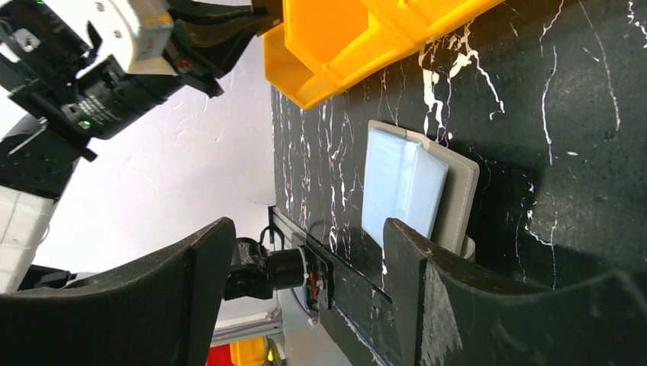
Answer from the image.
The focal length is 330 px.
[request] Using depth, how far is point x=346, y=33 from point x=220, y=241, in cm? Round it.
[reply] 23
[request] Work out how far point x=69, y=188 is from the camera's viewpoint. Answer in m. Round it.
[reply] 0.68
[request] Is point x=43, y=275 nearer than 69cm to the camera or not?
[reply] yes
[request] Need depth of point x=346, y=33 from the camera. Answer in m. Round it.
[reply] 0.28
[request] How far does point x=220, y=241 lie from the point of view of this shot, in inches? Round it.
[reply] 5
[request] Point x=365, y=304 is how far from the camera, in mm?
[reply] 364
